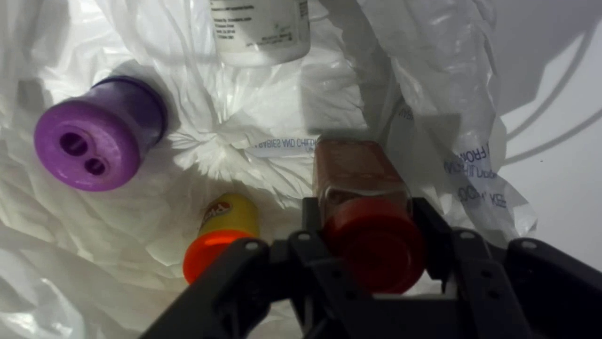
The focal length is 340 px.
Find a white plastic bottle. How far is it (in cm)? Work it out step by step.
Position in the image: (266, 33)
Edge pixels: (214, 33), (310, 33)
Size in the image = 310 - 214 = 96 px
Actual size ≈ 4.3 cm
Distance = focal length * actual size / size in the image = 340 * 4.3 / 96 = 15.2 cm
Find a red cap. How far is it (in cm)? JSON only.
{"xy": [375, 242], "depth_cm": 13.2}
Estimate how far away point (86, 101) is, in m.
0.153
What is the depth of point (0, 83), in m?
0.174
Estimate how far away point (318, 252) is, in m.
0.114
